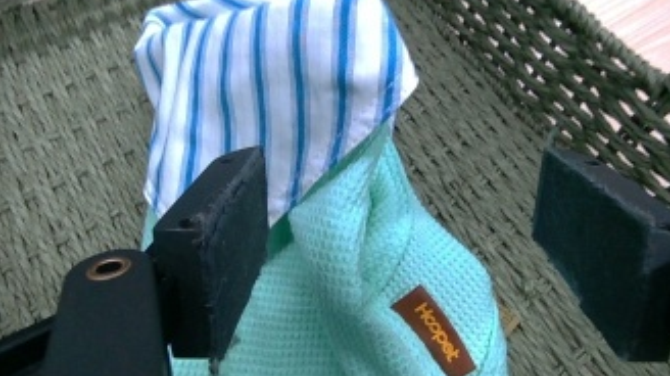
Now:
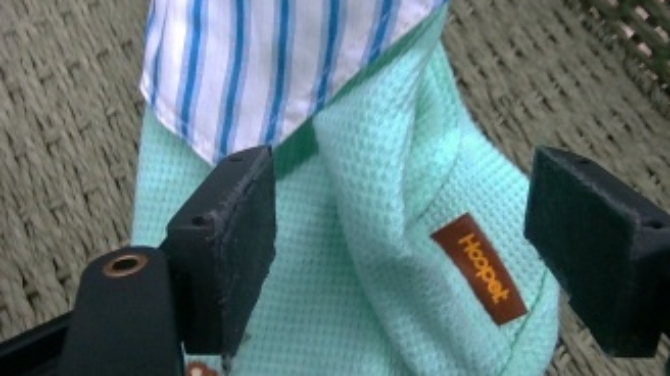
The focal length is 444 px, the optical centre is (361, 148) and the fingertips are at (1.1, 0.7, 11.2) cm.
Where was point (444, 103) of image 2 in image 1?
[397, 193]
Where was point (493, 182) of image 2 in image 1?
[441, 257]
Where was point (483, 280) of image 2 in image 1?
[437, 343]
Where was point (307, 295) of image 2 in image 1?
[288, 367]
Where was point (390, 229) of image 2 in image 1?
[351, 301]
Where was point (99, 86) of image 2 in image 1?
[104, 191]
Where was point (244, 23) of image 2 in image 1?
[230, 140]
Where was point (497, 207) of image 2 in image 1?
[446, 278]
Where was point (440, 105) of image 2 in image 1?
[393, 195]
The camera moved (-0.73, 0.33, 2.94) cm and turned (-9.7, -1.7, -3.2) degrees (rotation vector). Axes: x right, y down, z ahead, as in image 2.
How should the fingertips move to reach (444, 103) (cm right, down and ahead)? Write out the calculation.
In image 1: (397, 193)
Lens distortion: small
With the camera's turn undone = (397, 193) rotated by (9.7, 1.7, 3.2) degrees = (410, 120)
Shift in x = 410 - 444 = -34 px
Pixels from centre = 410 - 361 = 49 px
Depth = (focal length × move right - pixels from centre × move ahead) / shift = (444 × (-0.73) - 49 × 2.94) / (-34) = (-324.12 - 144.06) / (-34) = -468.18 / (-34) = 13.8 cm
Right of the camera = (x - centre x) × depth / focal length = (444 - 361) × 13.8 / 444 = 2.6 cm
Down from the camera = (y - centre y) × depth / focal length = (103 - 148) × 13.8 / 444 = -1.4 cm
Offset = (right, down, depth) - fingertips = (2.6, -1.4, 13.8) - (1.1, 0.7, 11.2) = (1.5, -2.1, 2.6) cm
Would closing now pinch that exact spot? no
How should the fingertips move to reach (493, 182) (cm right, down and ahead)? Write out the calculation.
In image 1: (441, 257)
Lens distortion: small
With the camera's turn undone = (441, 257) rotated by (9.7, 1.7, 3.2) degrees = (448, 185)
Shift in x = 448 - 493 = -45 px
Pixels from centre = 448 - 361 = 87 px
Depth = (focal length × move right - pixels from centre × move ahead) / shift = (444 × (-0.73) - 87 × 2.94) / (-45) = (-324.12 - 255.78) / (-45) = -579.9 / (-45) = 12.9 cm
Right of the camera = (x - centre x) × depth / focal length = (493 - 361) × 12.9 / 444 = 3.8 cm
Down from the camera = (y - centre y) × depth / focal length = (182 - 148) × 12.9 / 444 = 1.0 cm
Offset = (right, down, depth) - fingertips = (3.8, 1.0, 12.9) - (1.1, 0.7, 11.2) = (2.7, 0.3, 1.7) cm
Would closing now pinch that exact spot? maybe
